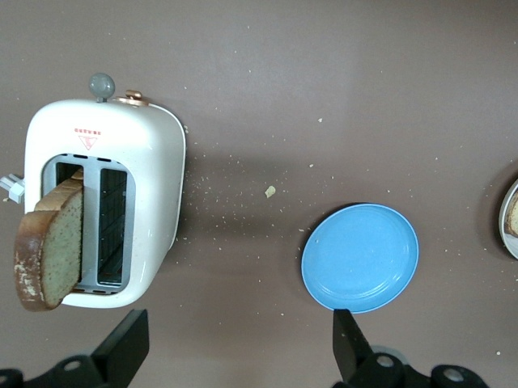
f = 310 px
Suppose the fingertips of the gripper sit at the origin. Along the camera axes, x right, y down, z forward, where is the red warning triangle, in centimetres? [-15.2, -11.5, 12.9]
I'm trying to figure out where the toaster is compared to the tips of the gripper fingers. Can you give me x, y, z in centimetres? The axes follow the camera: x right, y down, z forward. [-12.0, -11.6, 13.3]
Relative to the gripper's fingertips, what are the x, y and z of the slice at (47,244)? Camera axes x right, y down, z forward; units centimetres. [-16.5, -2.4, 9.0]
